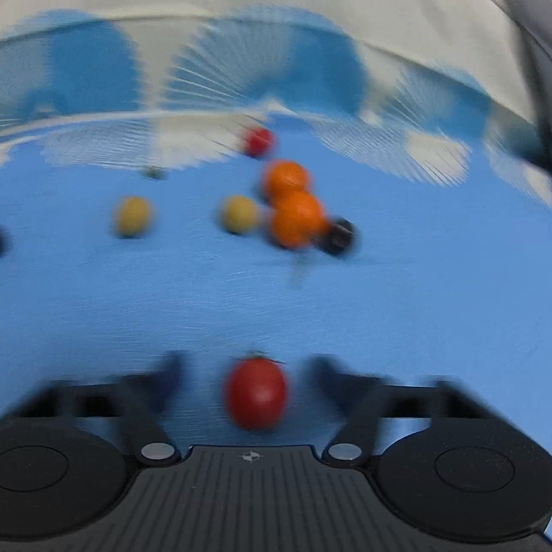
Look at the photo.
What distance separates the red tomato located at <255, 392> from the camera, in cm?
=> 13.1 centimeters
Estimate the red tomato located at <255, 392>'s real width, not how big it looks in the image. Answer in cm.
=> 2.8 centimeters
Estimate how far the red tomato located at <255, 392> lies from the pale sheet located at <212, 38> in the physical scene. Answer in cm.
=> 37.8 centimeters
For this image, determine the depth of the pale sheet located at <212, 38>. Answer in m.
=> 0.291 meters
